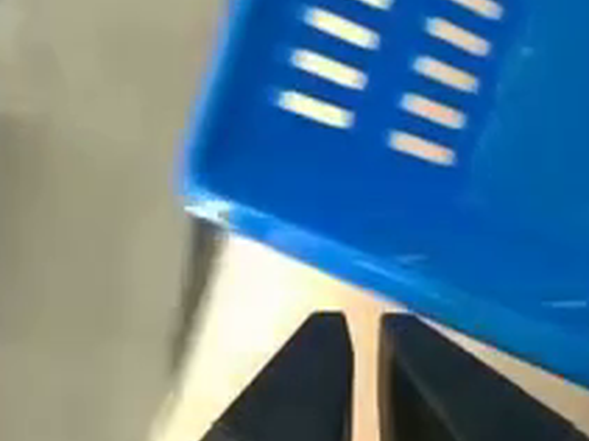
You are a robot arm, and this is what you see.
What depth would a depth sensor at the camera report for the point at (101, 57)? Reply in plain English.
The camera is 217 cm from the point at (101, 57).
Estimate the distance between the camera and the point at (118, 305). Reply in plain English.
197 cm or so.
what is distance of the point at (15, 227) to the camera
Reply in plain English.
Maybe 229 cm.
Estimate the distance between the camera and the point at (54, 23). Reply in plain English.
Around 233 cm.
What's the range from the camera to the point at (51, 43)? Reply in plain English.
It's roughly 233 cm from the lens.
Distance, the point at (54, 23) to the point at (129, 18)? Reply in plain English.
Around 32 cm.
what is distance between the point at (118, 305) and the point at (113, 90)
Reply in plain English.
About 51 cm, straight-line.
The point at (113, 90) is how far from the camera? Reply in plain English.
212 cm or so.
